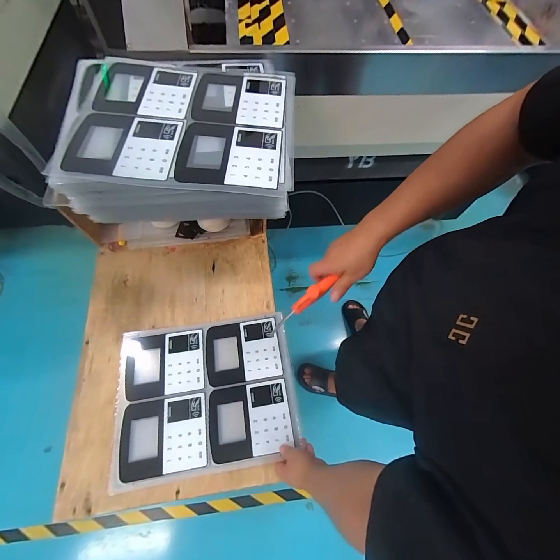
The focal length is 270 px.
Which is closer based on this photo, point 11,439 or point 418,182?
point 418,182

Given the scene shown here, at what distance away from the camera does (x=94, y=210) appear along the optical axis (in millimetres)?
535

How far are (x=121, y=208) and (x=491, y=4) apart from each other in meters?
1.36

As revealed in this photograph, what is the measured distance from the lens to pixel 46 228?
148.8cm

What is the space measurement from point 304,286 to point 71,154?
3.536 feet

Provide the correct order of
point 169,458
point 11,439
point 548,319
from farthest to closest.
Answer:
1. point 11,439
2. point 169,458
3. point 548,319

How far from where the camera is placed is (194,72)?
0.57 m

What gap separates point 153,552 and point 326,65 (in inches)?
101.37

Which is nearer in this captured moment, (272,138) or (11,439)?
(272,138)

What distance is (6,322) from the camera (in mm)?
1310

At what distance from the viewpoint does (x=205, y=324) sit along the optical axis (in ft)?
2.30

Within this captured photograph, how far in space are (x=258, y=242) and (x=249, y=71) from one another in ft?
1.35

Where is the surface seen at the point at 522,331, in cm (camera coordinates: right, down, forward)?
(29.0, 6.1, 32.0)

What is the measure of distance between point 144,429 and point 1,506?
93.0cm

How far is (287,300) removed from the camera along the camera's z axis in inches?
52.42

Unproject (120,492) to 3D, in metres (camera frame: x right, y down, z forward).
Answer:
(-0.321, 0.428, 0.539)

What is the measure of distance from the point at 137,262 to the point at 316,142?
2.169 ft

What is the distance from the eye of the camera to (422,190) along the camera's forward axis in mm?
362

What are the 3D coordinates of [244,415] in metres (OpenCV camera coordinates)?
(-0.081, 0.309, 0.611)

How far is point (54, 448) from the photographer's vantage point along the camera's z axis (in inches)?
41.43

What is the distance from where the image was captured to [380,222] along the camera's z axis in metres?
0.39

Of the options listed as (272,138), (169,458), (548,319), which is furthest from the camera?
(169,458)

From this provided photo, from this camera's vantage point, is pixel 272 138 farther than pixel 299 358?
No
